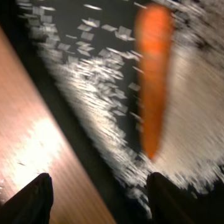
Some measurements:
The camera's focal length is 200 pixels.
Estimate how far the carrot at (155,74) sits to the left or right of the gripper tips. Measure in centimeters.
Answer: 5.3 cm to the right
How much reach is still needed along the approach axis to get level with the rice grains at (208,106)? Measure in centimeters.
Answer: 9.3 cm
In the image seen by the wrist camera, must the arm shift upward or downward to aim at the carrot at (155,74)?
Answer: Up
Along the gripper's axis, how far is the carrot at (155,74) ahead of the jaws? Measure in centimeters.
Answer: 10.8 cm
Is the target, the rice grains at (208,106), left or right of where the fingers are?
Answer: Right
